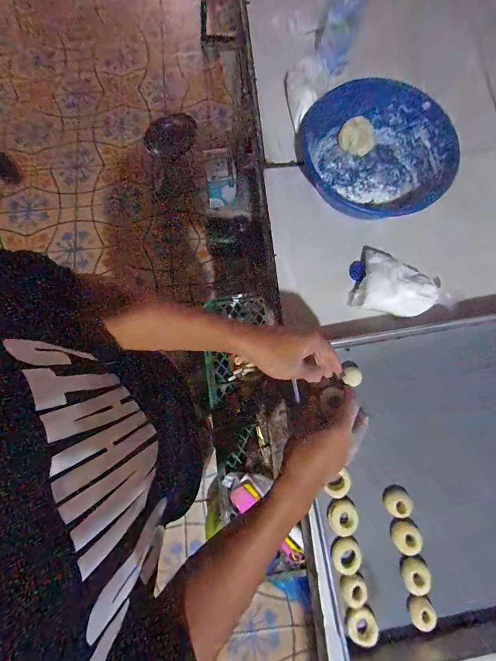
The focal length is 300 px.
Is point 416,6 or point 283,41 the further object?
point 283,41

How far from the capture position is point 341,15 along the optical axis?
1.725ft

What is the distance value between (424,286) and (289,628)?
153.0 cm

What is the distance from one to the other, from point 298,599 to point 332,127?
168.3 cm

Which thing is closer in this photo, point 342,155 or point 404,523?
point 404,523

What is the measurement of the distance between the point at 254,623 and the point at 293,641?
17.3 centimetres

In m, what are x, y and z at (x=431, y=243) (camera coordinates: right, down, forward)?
(0.460, -0.218, 0.752)

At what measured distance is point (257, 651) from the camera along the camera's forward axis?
1.253 m

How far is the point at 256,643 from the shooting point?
4.154 ft

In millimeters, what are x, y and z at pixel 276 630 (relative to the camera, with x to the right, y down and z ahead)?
(122, 1268, 1266)

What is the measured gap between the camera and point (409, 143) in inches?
22.54

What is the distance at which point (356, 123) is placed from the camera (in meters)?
0.550

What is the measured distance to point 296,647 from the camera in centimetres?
122.0

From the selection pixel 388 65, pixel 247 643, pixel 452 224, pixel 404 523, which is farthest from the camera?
pixel 247 643

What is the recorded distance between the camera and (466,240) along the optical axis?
71.0 cm

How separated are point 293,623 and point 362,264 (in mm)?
1527

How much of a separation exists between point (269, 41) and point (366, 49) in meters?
0.203

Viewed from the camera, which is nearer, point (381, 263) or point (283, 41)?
point (381, 263)

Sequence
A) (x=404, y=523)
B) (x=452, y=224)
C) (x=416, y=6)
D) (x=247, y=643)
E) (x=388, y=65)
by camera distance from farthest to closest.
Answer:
(x=247, y=643) > (x=452, y=224) > (x=388, y=65) > (x=416, y=6) > (x=404, y=523)

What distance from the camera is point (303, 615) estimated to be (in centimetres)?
124.7

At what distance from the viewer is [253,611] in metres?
1.305

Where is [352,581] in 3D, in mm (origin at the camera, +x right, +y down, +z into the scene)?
(156, 377, 449)

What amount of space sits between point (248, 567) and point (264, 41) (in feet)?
3.051
